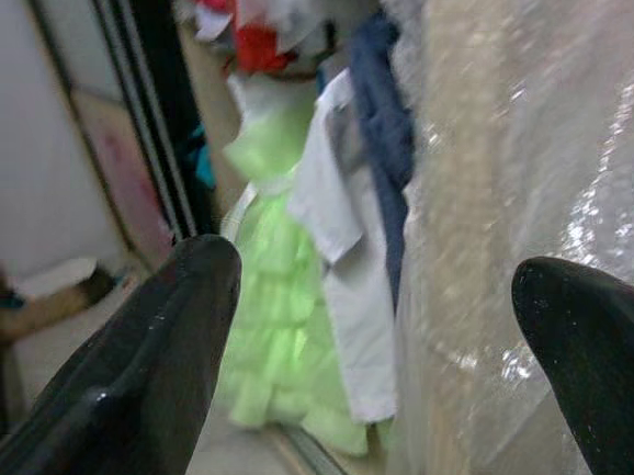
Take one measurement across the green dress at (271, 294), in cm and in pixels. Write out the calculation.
Real size ≈ 51.3 cm
Opposite edges: (245, 129), (293, 424)
Size in pixels = sqrt((293 - 245)^2 + (424 - 129)^2) = 299 px
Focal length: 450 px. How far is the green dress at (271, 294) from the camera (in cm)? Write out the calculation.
Distance = focal length * real size / size in pixels = 450 * 51.3 / 299 = 77.2 cm
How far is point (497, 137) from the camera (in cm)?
22.6
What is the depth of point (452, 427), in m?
0.330
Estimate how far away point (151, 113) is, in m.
0.872
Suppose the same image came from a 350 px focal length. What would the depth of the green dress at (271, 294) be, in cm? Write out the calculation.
Distance = focal length * real size / size in pixels = 350 * 51.3 / 299 = 60.1 cm
